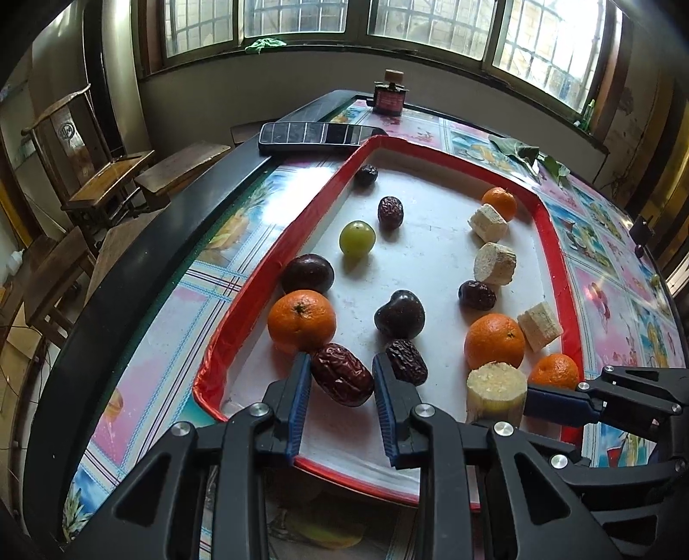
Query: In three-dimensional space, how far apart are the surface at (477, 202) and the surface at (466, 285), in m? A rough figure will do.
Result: About 0.14 metres.
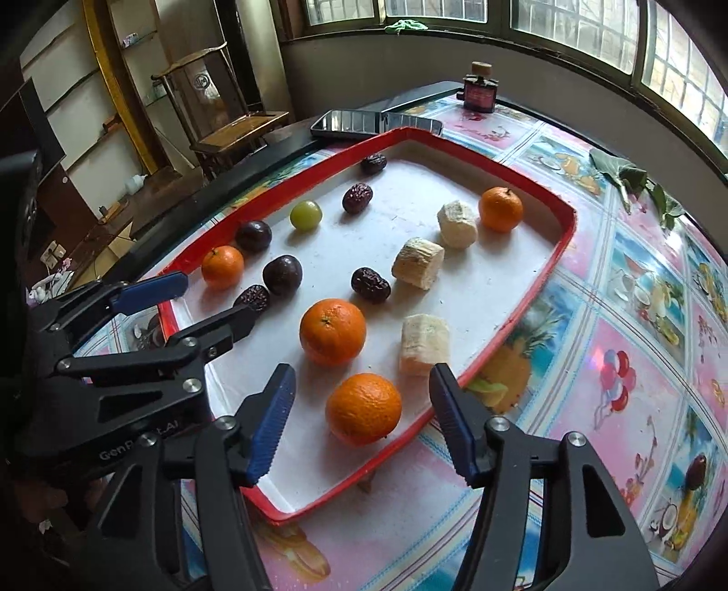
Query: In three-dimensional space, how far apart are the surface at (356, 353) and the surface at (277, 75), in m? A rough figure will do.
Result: About 1.91 metres.
